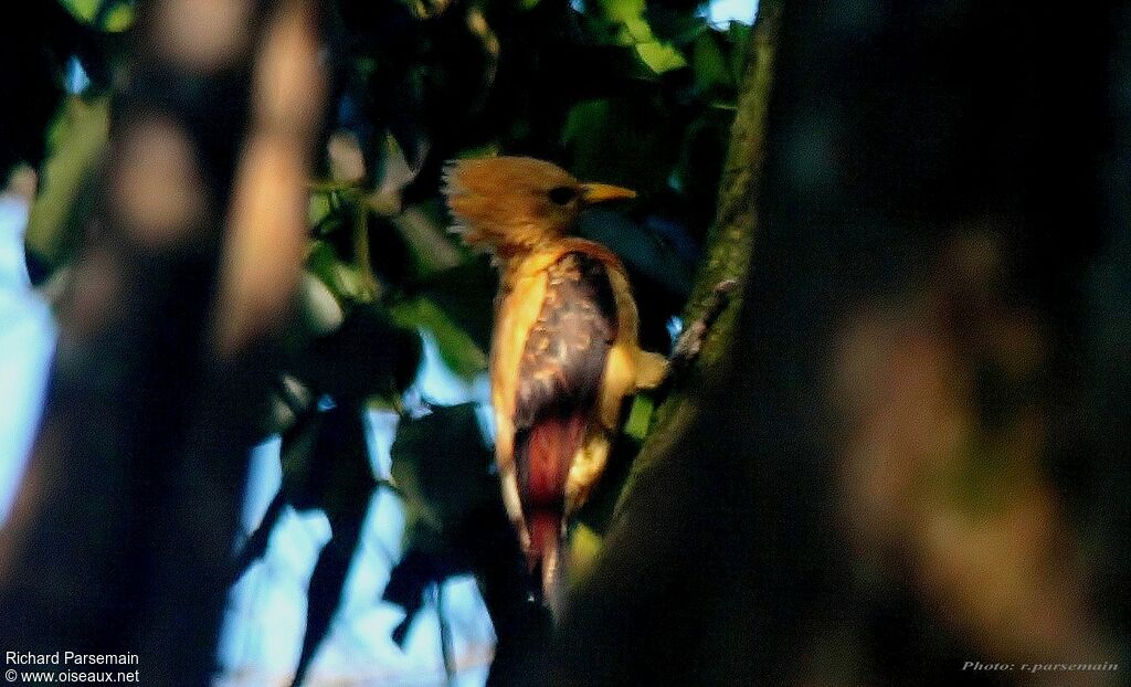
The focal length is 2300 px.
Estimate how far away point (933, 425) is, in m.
0.58
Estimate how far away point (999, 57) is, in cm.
58.3
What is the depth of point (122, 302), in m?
0.65
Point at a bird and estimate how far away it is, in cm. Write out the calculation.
Pixel: (552, 342)
Opposite edges: (531, 159), (556, 614)
Span in pixels = sqrt((556 - 531)**2 + (614 - 159)**2) = 456 px
Real span ~ 21.0 cm
Depth = focal length * real span / span in pixels = 2300 * 21.0 / 456 = 105.9 cm
